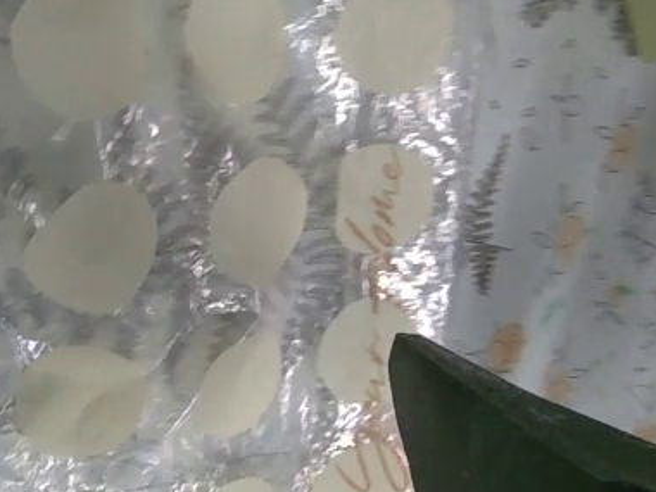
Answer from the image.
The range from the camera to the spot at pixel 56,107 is 14.4cm.
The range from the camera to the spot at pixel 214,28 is 16.3cm.
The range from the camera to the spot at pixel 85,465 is 16.7cm.
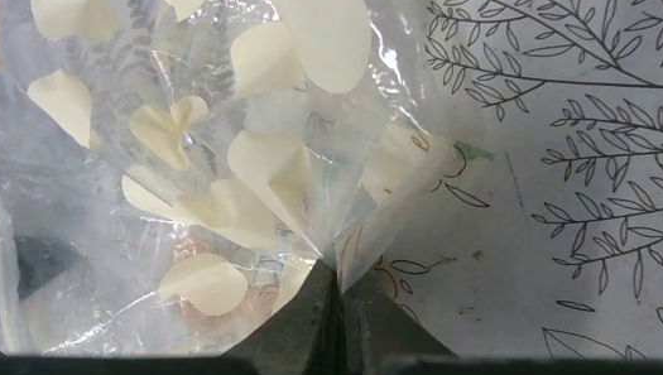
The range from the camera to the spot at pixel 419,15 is 13.0cm.
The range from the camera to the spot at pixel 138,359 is 3.4cm.
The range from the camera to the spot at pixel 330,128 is 15.2cm.
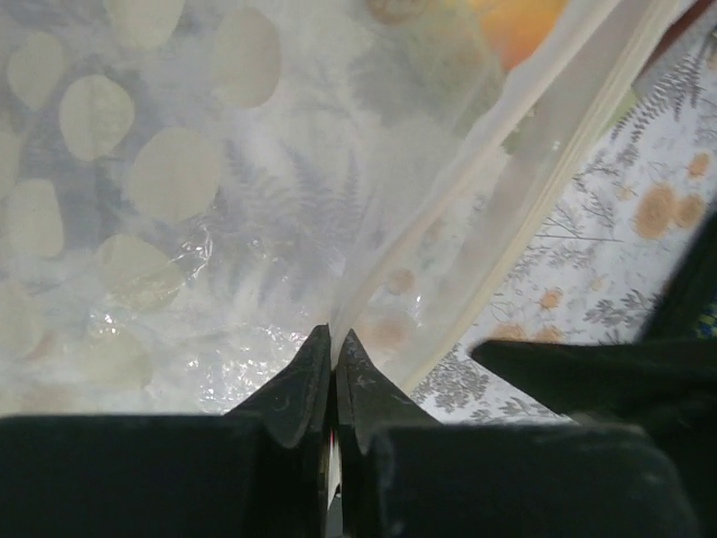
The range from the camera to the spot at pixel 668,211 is 41.5cm.
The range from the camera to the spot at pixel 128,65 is 23.3cm.
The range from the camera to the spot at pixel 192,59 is 24.4cm.
